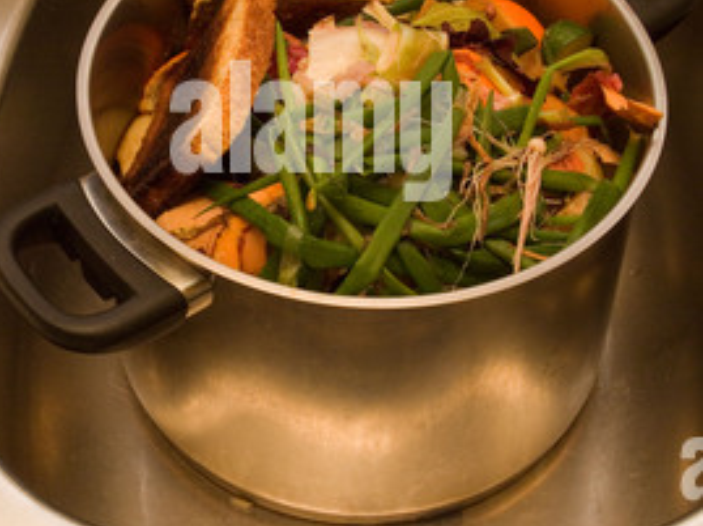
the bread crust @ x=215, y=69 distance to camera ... 83.6 cm
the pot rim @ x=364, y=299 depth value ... 71.1 cm
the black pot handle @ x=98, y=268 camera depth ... 75.6 cm
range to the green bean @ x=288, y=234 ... 78.3 cm
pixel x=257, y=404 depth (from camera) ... 77.1 cm
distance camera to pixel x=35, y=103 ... 92.3 cm
